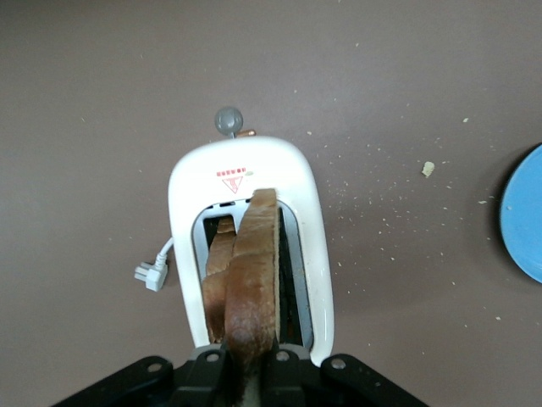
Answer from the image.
Prompt: Relative to the camera, is the brown bread slice located at (254, 264) nearer than the white toaster located at (313, 220)?
a. Yes b. No
Response: a. Yes

Prompt: Let me know the depth of the blue plate located at (524, 213).
a. 16.3 inches b. 33.2 inches
Response: a. 16.3 inches

Prompt: the depth at point (69, 24)?
a. 40.1 inches b. 16.2 inches c. 25.5 inches d. 10.3 inches
Response: b. 16.2 inches

Prompt: is point (458, 382) closer than 10 inches to the camera
a. No b. Yes
Response: a. No

Prompt: In terms of depth, which comes first from the camera: point (306, 14) or point (206, 209)?
a. point (206, 209) b. point (306, 14)
Response: a. point (206, 209)

